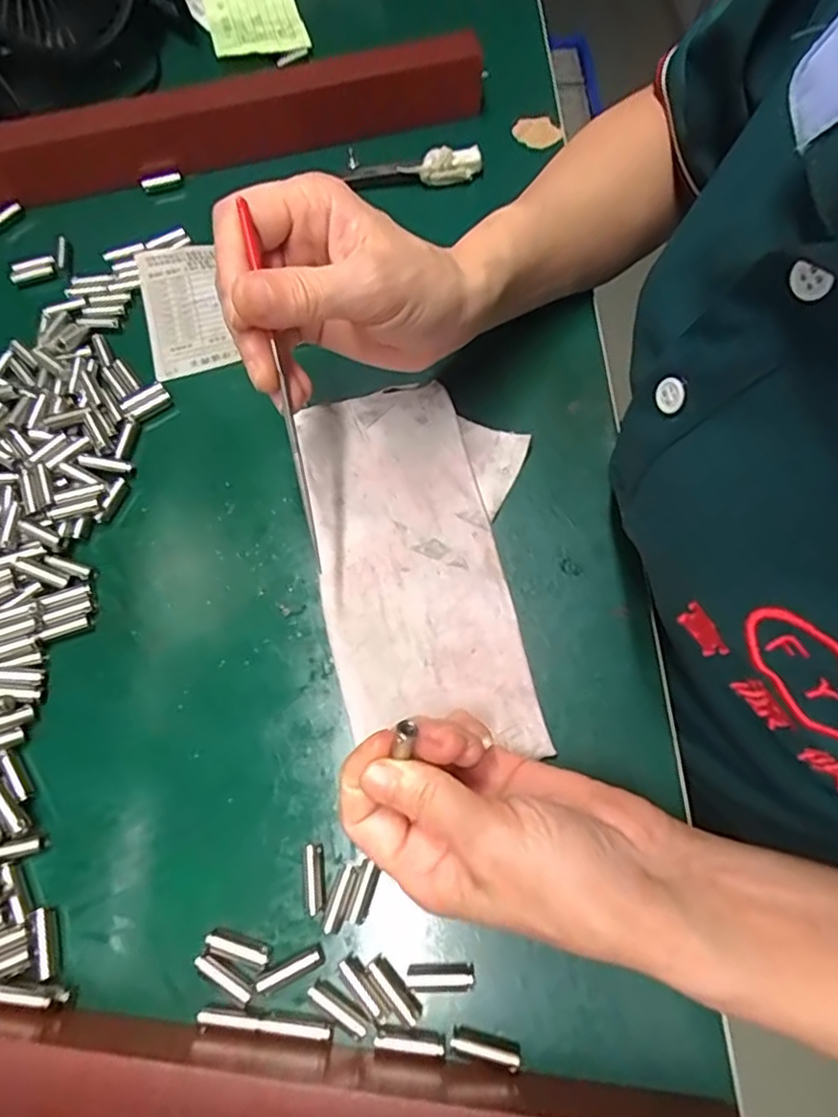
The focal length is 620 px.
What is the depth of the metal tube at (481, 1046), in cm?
22.3
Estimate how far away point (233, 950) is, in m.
0.24
